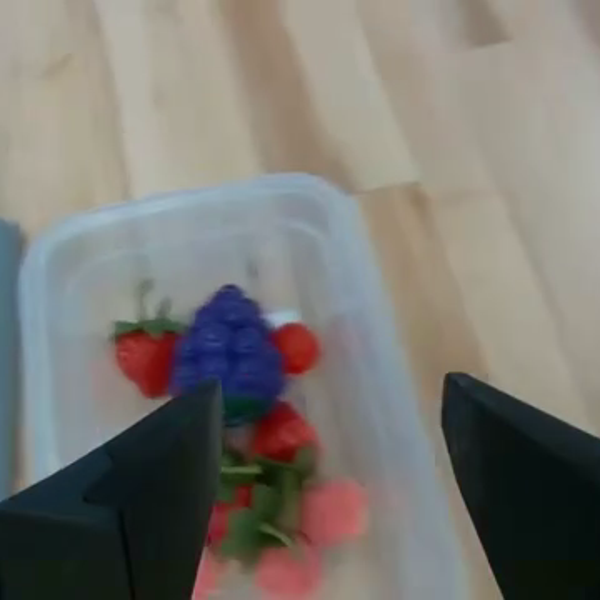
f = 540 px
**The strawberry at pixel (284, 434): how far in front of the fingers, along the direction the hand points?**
about 0.097 meters

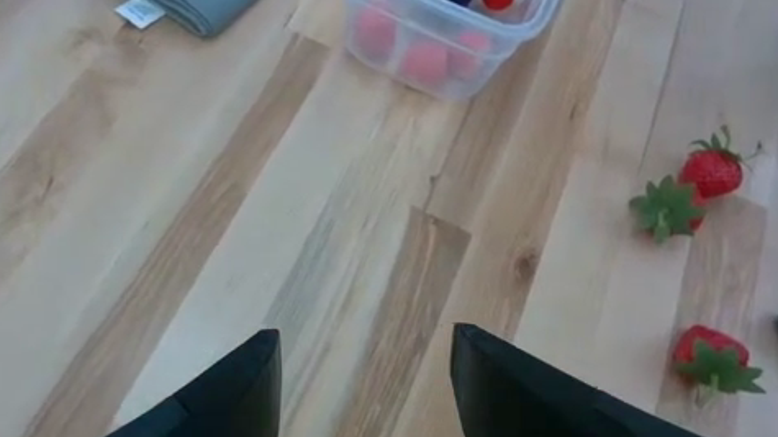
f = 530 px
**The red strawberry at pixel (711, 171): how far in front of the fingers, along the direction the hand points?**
about 0.232 meters

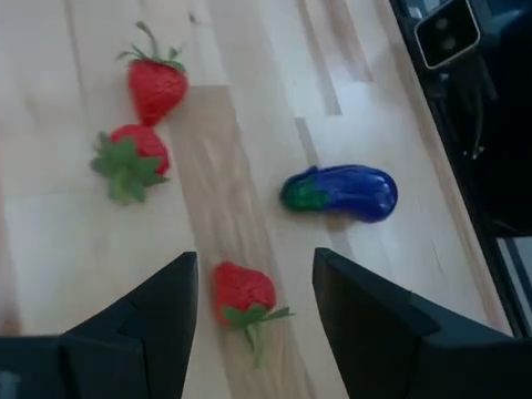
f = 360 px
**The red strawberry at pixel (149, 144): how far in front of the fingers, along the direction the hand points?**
about 0.075 meters

